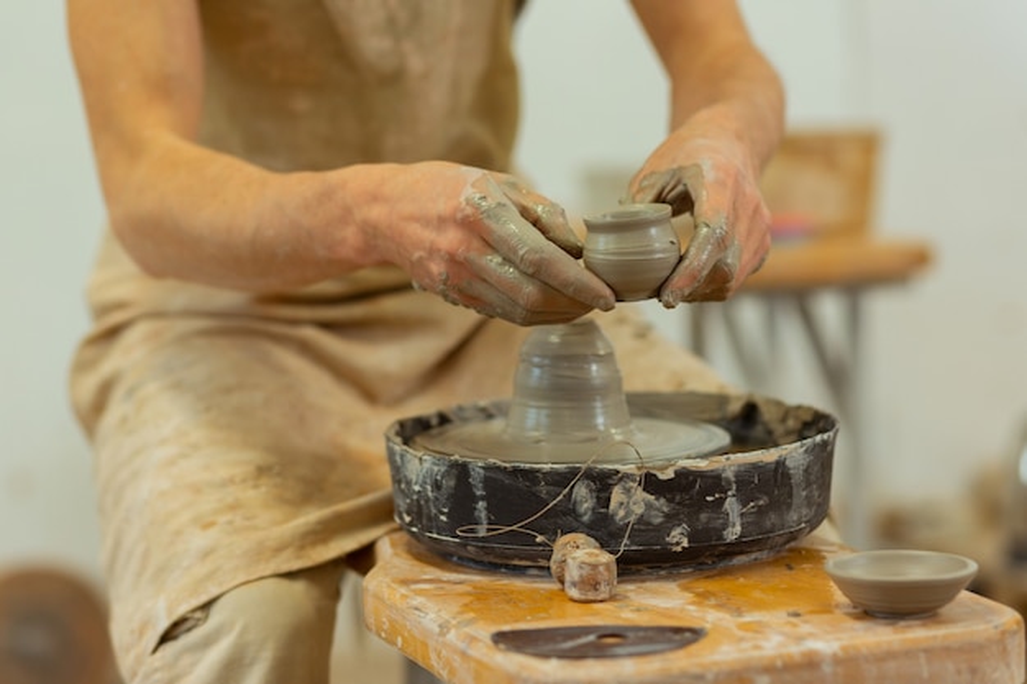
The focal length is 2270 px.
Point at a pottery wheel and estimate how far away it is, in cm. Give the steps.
Position in the image: (583, 445)
Opposite edges: (412, 445), (730, 442)
Size in pixels = √((730 - 412)² + (445 - 442)²) = 318 px
Actual size ≈ 25.4 cm
Distance = focal length × actual size / size in pixels = 2270 × 25.4 / 318 = 181.3 cm
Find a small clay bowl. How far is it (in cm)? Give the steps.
Position in the image: (901, 581)
Opposite edges: (832, 579), (975, 574)
Size in pixels = √((975 - 832)² + (579 - 574)²) = 143 px
Actual size ≈ 9.8 cm
Distance = focal length × actual size / size in pixels = 2270 × 9.8 / 143 = 155.6 cm
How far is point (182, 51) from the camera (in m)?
2.022
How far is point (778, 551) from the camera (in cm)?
173.2
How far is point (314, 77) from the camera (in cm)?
218.4
